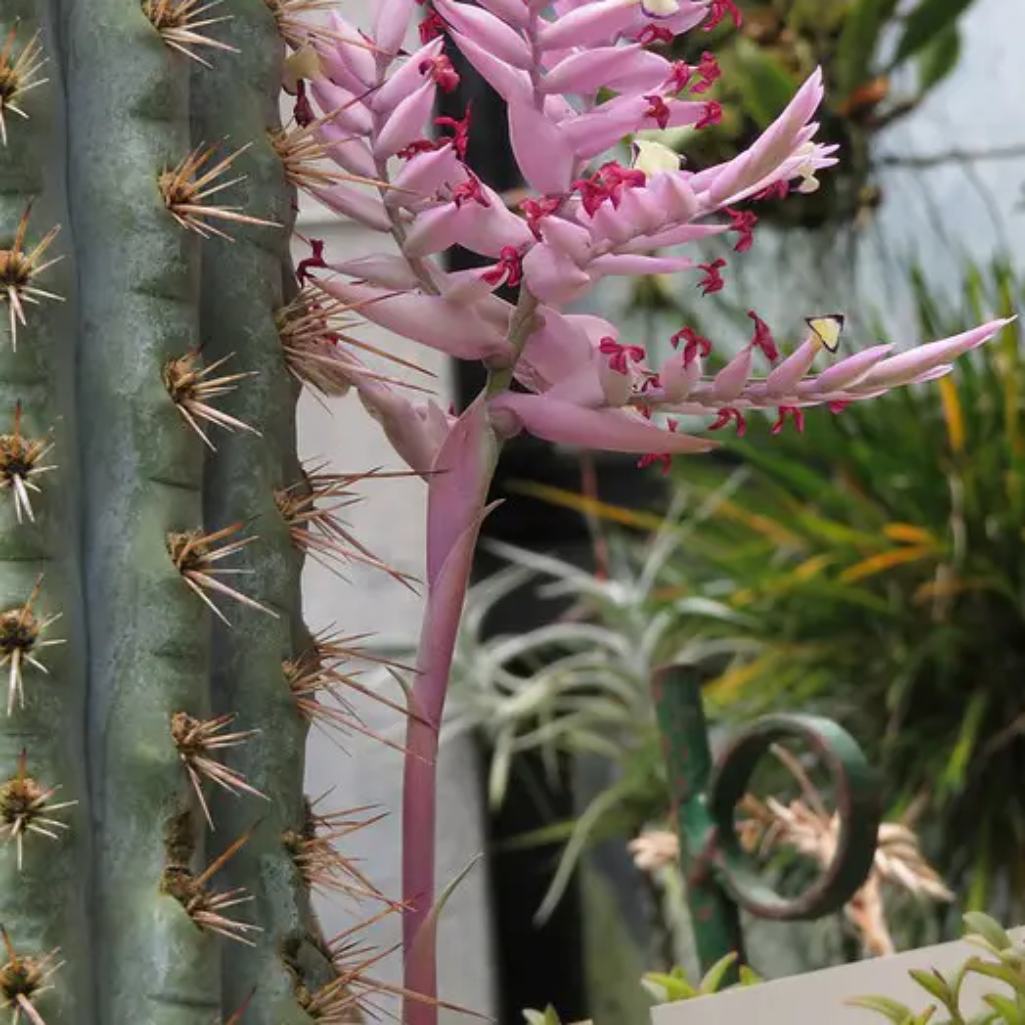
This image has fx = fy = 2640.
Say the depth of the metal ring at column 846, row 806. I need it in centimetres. 65.9cm
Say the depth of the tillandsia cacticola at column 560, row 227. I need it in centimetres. 53.6cm
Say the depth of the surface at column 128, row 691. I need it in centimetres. 52.2cm
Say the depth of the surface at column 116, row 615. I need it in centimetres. 52.4cm
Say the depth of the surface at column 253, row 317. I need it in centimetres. 55.5cm
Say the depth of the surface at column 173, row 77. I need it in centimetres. 54.3cm
